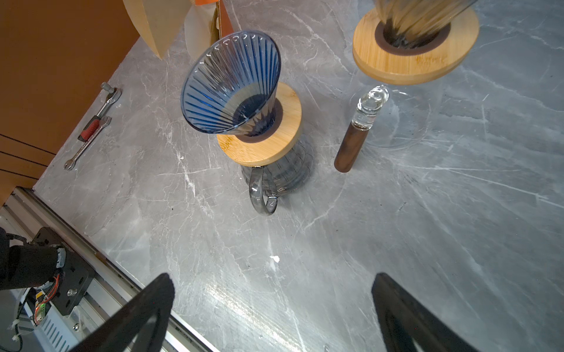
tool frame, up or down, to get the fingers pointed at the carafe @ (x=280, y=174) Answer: It's down.
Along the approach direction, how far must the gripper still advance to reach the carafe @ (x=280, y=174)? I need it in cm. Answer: Something like 15.6 cm.
